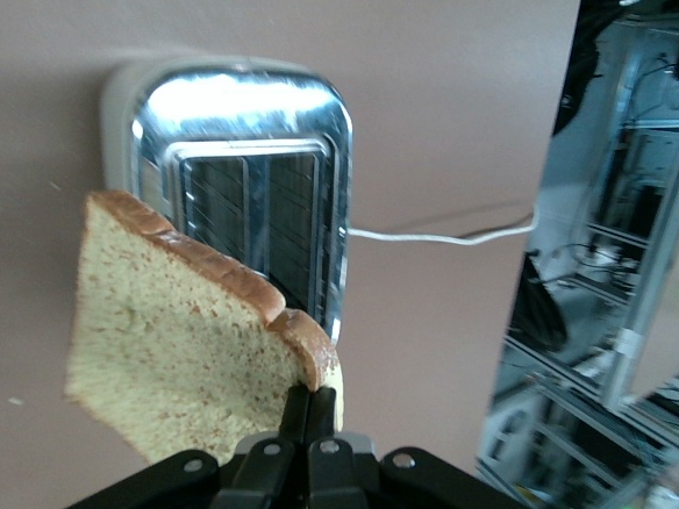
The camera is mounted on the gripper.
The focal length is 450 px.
What's the depth to the bread at (176, 345)? Roughly is fine. -> 0.18 m.
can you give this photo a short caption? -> robot gripper holding bread by a toaster
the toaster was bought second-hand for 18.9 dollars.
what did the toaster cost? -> it cost 18.9 dollars.
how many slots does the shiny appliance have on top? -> it has two slots.
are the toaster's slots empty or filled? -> they look empty
So how far is pixel (208, 23) from the bread at (176, 345)? Roughly is fine. -> 0.34 m.
